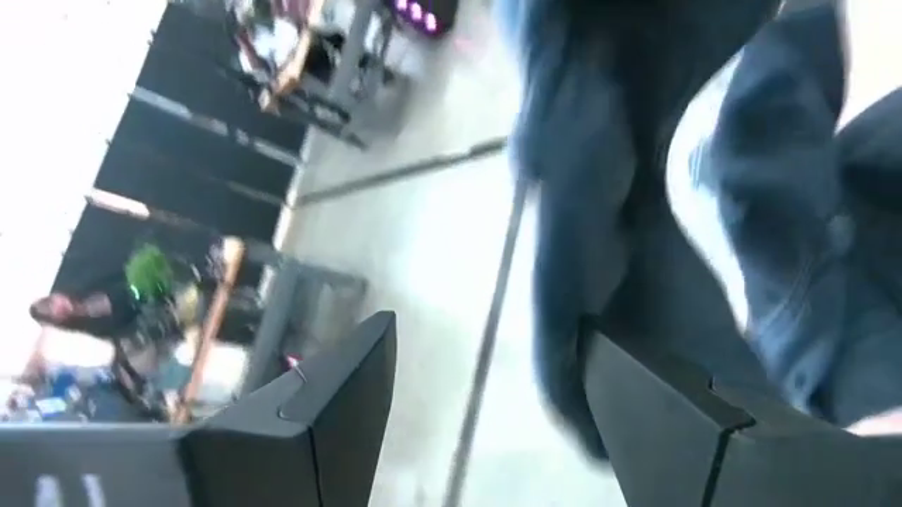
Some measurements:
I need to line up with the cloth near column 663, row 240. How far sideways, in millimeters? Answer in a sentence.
The left/right gap between the gripper fingers and the cloth near column 663, row 240 measures 45 mm right.
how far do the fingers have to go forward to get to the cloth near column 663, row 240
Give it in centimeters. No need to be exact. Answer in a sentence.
For the fingertips to be even with the cloth near column 663, row 240, the arm must advance 2 cm.
